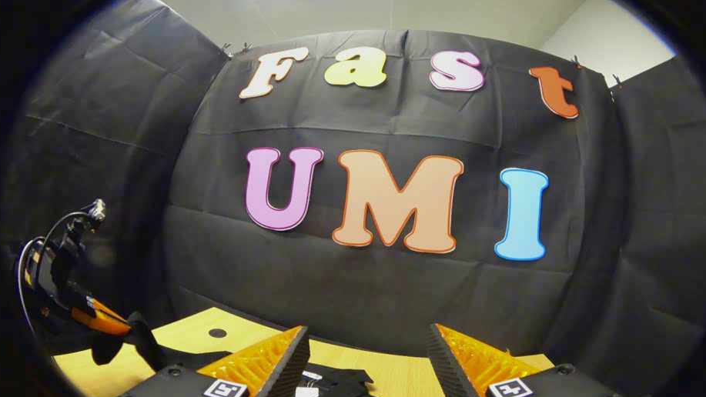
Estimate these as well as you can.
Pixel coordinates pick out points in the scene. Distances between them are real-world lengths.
### I want to know how far pixel [550, 211] is from pixel [333, 305].
767 millimeters

### Work out how far pixel [396, 184] is from the camera's viewpoint.
748 millimeters

### Tell me how far into the scene pixel [423, 133] sits, measured from the camera.
769 millimeters

### What depth would a depth sensor at the camera report for pixel [526, 81]?
732 millimeters

### What's the range from the camera to pixel [252, 310]?
752 millimeters

